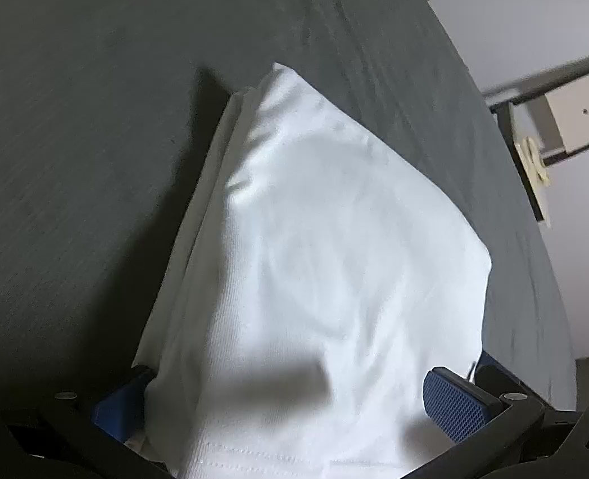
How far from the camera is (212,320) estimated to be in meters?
0.12

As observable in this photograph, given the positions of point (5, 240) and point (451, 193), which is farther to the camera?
point (451, 193)

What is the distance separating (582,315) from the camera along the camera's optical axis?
7.332 ft

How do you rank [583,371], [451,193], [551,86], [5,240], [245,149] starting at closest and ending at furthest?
[5,240] < [245,149] < [451,193] < [551,86] < [583,371]

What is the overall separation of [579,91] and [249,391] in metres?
1.93

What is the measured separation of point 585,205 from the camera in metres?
1.79

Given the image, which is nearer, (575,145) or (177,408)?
(177,408)

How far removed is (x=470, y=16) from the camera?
1.48 meters

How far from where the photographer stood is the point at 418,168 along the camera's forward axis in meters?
0.34

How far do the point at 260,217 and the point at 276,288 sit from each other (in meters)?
0.02

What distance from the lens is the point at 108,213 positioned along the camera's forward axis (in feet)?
0.42

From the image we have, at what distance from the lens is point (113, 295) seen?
12.3 cm

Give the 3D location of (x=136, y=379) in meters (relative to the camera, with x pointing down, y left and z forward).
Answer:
(0.041, 0.047, 0.115)

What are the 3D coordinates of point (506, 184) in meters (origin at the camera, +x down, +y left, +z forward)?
(-0.095, -0.342, 0.620)

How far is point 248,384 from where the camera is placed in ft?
0.40

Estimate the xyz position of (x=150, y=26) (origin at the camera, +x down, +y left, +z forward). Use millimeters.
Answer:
(-93, 61, 158)

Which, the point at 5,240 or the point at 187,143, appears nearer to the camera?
the point at 5,240

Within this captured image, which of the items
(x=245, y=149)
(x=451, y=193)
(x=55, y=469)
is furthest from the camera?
(x=451, y=193)

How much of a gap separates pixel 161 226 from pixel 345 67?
20.0cm

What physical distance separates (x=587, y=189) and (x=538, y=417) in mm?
2186

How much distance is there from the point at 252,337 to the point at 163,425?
1.52 inches

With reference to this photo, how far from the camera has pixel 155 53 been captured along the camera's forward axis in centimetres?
15.7

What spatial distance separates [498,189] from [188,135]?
52.1 centimetres
